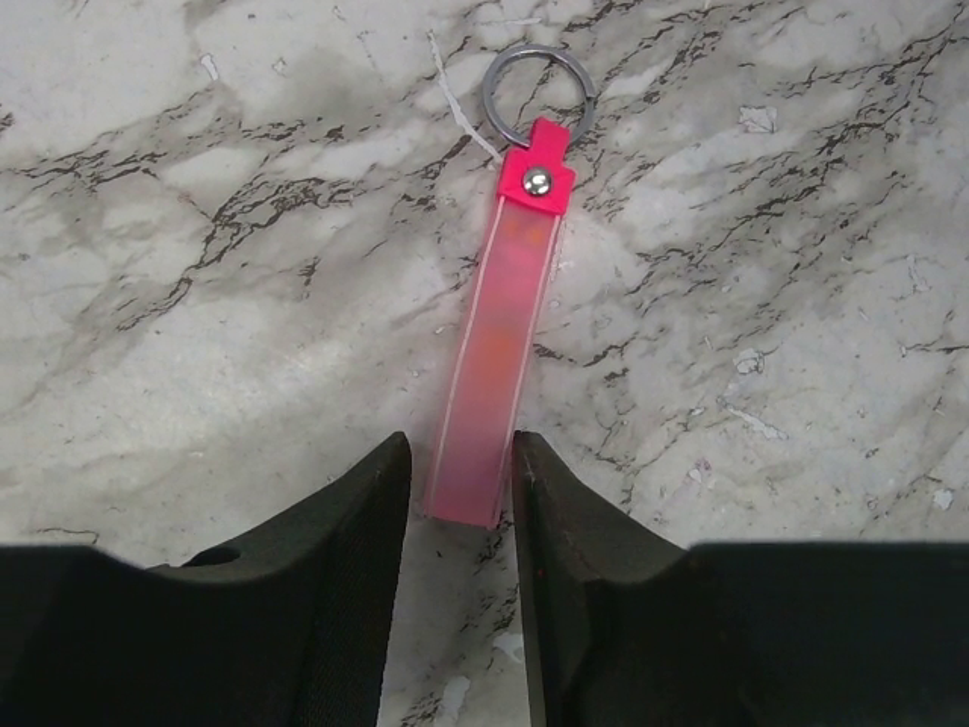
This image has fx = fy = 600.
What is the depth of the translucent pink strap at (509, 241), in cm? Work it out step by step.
Actual size ~ 12.8 cm
Edges: (453, 522), (548, 48)
Size in pixels = sqrt((548 - 453)**2 + (522 - 48)**2) = 483 px
Depth = focal length * actual size / size in pixels = 600 * 12.8 / 483 = 15.9 cm
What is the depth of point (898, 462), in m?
0.17
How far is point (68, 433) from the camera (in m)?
0.14
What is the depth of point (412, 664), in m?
0.15
